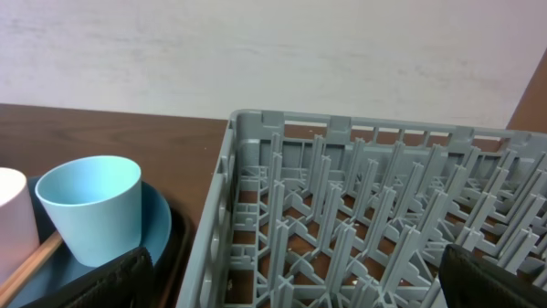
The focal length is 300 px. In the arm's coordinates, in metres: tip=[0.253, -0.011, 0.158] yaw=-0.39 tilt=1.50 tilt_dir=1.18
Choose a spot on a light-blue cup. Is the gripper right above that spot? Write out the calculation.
Light-blue cup: at (88, 192)
Spot straight below the gripper: below the image
Offset right in the image ~ -0.184 m
Offset up in the image ~ 0.162 m
Image right, in the arm's axes = (cos(yaw), sin(yaw)) = (cos(-0.39), sin(-0.39)) = (0.925, -0.380)
Image up, in the arm's axes = (-sin(yaw), cos(yaw)) = (0.380, 0.925)
Move = offset right * image right + offset up * image up = -0.184 * (0.925, -0.380) + 0.162 * (0.380, 0.925) = (-0.109, 0.220) m
Goal = tip + move = (0.253, -0.011) + (-0.109, 0.220) = (0.144, 0.209) m
Distance to move = sqrt((-0.109)**2 + 0.220**2) = 0.246 m
Lined up (within 0.02 m)? 0.246 >= 0.02, so no
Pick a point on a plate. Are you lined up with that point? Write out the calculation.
Plate: at (61, 270)
Spot straight below the gripper: below the image
Offset right in the image ~ -0.194 m
Offset up in the image ~ 0.117 m
Image right, in the arm's axes = (cos(yaw), sin(yaw)) = (cos(-0.39), sin(-0.39)) = (0.925, -0.380)
Image up, in the arm's axes = (-sin(yaw), cos(yaw)) = (0.380, 0.925)
Move = offset right * image right + offset up * image up = -0.194 * (0.925, -0.380) + 0.117 * (0.380, 0.925) = (-0.135, 0.182) m
Goal = tip + move = (0.253, -0.011) + (-0.135, 0.182) = (0.118, 0.171) m
Distance to move = sqrt((-0.135)**2 + 0.182**2) = 0.227 m
Lined up (within 0.02 m)? 0.227 >= 0.02, so no
